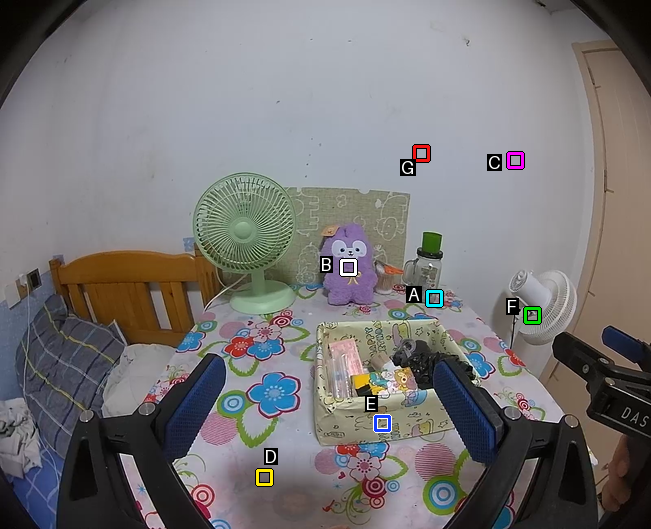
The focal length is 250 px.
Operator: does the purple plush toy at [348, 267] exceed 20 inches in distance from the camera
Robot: Yes.
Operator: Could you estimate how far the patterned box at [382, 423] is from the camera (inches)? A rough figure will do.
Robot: Looks like 10 inches.
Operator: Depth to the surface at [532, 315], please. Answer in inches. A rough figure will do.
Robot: Around 26 inches.
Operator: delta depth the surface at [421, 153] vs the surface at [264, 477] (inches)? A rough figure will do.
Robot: Depth difference is 16 inches.
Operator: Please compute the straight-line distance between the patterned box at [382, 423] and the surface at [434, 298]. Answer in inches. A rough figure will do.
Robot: About 19 inches apart.
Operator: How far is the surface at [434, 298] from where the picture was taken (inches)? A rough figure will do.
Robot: Roughly 25 inches.
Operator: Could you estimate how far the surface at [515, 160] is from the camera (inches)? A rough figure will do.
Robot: 25 inches from the camera.
